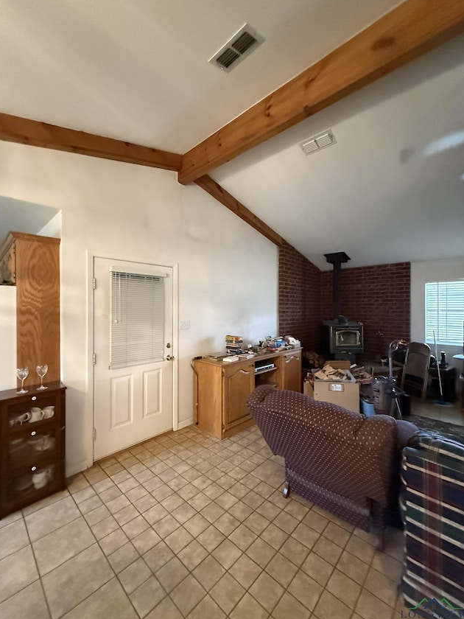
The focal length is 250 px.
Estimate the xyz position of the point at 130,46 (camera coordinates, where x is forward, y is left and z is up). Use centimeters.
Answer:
(156, 62, 161)

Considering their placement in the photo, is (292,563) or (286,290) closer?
(292,563)

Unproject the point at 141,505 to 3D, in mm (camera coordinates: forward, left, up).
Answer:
(1962, 695, -1512)

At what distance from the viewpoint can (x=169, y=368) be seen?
309 cm

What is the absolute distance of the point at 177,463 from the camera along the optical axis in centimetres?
248

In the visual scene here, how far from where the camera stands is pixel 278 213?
4060 millimetres

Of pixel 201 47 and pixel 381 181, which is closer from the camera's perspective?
pixel 201 47

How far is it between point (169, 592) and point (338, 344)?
4.39 metres

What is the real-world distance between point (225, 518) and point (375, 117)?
11.5ft

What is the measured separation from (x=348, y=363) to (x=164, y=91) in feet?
12.4

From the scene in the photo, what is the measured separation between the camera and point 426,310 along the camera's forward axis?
15.9ft

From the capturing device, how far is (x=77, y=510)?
1.92 metres

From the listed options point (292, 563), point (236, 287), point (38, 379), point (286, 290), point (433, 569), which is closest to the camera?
point (433, 569)

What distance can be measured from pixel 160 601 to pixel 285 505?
101 centimetres

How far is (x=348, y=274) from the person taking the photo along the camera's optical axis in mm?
5707

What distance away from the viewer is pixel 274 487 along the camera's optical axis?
215 cm

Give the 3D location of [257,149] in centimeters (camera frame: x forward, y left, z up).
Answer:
(286, -29, 180)

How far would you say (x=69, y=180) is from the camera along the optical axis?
7.73ft

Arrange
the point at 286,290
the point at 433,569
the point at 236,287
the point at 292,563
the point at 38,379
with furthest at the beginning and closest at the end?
the point at 286,290 > the point at 236,287 > the point at 38,379 > the point at 292,563 > the point at 433,569

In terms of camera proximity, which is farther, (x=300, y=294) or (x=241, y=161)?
(x=300, y=294)

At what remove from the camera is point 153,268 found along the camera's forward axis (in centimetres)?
293

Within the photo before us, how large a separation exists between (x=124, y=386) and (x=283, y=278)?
132 inches

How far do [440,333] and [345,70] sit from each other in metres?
4.78
